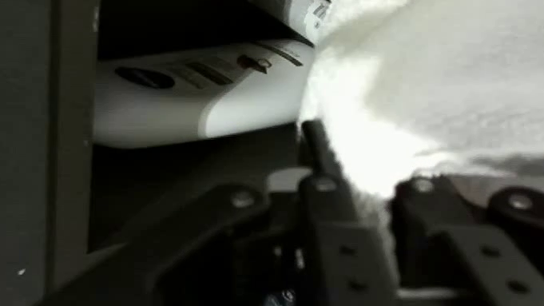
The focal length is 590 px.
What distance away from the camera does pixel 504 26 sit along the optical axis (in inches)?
5.69

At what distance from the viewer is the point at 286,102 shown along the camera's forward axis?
0.402 m

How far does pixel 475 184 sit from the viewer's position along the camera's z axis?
14.6 cm

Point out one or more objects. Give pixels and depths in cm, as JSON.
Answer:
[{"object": "white towel", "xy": [540, 63], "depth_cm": 14.4}, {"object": "white bottle", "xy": [205, 93], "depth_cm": 36.5}]

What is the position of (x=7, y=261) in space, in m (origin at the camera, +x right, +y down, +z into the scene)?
(-0.110, 0.045, 0.243)

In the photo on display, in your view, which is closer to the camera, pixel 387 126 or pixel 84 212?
pixel 387 126

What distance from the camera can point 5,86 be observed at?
210 millimetres

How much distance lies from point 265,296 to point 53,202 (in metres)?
0.150

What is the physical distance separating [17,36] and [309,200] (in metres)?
0.139

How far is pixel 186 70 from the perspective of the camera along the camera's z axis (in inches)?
15.50

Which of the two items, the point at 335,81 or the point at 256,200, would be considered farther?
the point at 335,81

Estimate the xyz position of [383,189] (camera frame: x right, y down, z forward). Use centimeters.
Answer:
(2.6, 0.8, 14.1)

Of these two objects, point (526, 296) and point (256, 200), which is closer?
point (526, 296)

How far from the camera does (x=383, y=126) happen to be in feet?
0.486

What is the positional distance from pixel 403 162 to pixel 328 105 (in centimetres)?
2.8

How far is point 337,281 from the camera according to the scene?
9.2cm

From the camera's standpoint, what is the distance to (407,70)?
0.491 feet

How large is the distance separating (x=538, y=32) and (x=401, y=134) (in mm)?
41
